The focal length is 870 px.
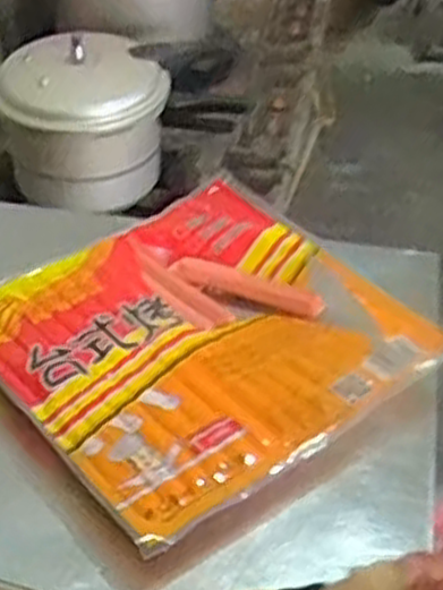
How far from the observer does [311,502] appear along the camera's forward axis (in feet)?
1.902

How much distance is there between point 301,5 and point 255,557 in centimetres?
183.3

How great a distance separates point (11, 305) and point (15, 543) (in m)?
0.199

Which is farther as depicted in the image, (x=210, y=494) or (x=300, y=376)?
(x=300, y=376)

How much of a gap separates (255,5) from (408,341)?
1548 mm

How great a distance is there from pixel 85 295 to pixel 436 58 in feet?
7.586

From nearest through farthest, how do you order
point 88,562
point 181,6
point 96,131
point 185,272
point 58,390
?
point 88,562
point 58,390
point 185,272
point 96,131
point 181,6

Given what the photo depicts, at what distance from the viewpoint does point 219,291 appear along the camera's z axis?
715 mm

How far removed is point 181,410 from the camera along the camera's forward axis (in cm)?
59.5

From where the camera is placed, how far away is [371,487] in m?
0.590

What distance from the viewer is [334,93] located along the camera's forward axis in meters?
2.205

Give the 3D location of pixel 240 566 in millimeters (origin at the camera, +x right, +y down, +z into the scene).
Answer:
(13, 175, 544)

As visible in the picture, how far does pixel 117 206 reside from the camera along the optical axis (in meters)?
1.507

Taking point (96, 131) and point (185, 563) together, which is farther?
point (96, 131)

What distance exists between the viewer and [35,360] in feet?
2.045

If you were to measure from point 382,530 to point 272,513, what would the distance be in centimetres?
7.5

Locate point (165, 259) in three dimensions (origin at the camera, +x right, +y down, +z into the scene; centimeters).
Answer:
(-4.7, -2.8, 74.1)

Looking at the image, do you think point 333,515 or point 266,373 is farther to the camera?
point 266,373

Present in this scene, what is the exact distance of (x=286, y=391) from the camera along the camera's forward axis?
616 mm

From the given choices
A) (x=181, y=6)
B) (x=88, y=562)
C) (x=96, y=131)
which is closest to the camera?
(x=88, y=562)

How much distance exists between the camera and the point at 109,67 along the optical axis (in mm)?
1458

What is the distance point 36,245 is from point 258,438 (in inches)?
13.04

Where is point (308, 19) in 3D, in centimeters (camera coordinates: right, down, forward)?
(20.0, -64.0, 218.9)
